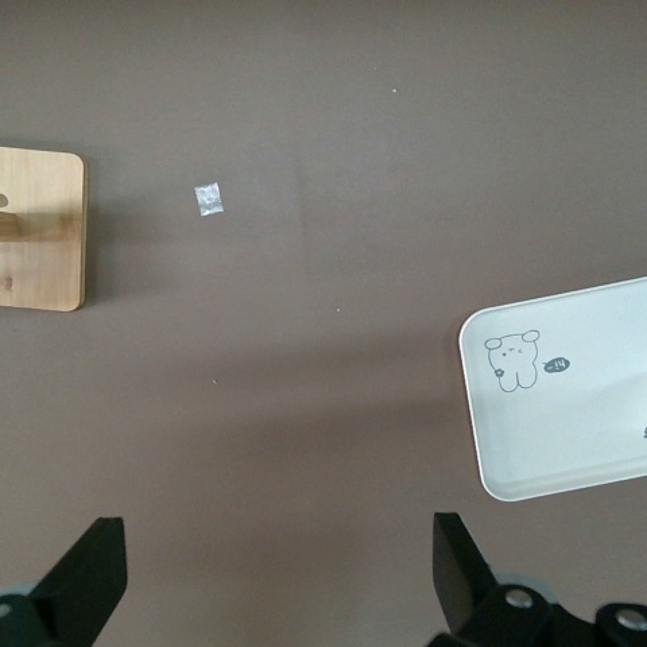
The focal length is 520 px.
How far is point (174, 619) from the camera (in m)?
0.603
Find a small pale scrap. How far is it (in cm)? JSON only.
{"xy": [208, 194], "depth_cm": 53.7}
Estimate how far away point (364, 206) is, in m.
0.539
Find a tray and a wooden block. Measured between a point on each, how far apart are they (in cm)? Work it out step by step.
Tray: pixel (561, 370), depth ≈ 56.2 cm
Wooden block: pixel (31, 270), depth ≈ 53.6 cm
Difference across the image ≈ 56.8 cm
Depth difference = 56.2 − 53.6 = 2.6 cm
Straight-line distance = √(difference across the image² + depth difference²) = √(56.8² + 2.6²) = 56.9 cm
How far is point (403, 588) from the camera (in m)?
0.599
